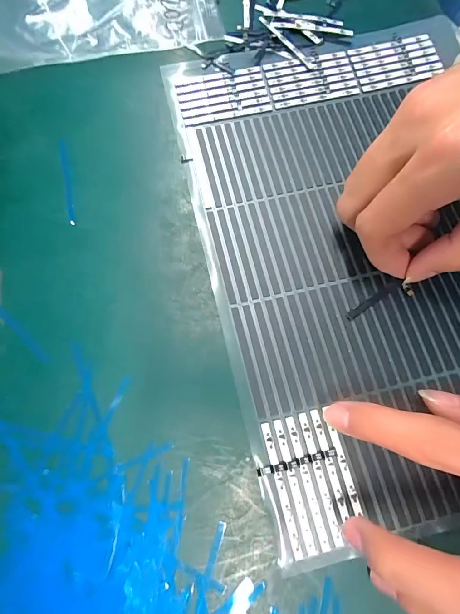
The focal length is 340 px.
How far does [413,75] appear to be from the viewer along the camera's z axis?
0.237m

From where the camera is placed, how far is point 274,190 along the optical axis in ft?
0.699

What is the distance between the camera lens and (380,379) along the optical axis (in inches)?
7.11

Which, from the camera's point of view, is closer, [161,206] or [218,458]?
[218,458]

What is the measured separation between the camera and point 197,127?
227 mm

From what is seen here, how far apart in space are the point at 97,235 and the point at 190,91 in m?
0.123

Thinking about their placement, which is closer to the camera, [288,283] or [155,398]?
[155,398]

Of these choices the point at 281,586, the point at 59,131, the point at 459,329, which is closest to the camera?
the point at 281,586

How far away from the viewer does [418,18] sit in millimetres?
251

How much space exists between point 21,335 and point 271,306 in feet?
0.442

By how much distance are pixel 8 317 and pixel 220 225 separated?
0.128 metres

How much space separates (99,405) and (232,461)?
73mm

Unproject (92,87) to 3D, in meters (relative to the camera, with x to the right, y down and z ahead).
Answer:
(-0.094, -0.150, 0.231)

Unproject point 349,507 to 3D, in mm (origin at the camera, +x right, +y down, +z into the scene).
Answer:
(57, 96, 161)

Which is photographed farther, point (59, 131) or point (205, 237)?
point (59, 131)

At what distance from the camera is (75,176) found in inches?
8.47

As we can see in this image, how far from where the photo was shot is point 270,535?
15.9 cm

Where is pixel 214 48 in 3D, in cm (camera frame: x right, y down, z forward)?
(-1.1, -18.1, 23.7)

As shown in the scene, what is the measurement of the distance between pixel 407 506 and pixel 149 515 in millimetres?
124

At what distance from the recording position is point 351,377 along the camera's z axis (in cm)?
18.1

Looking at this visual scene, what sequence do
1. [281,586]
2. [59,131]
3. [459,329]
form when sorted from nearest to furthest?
[281,586]
[459,329]
[59,131]

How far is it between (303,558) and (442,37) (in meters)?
0.342

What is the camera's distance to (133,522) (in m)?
0.159
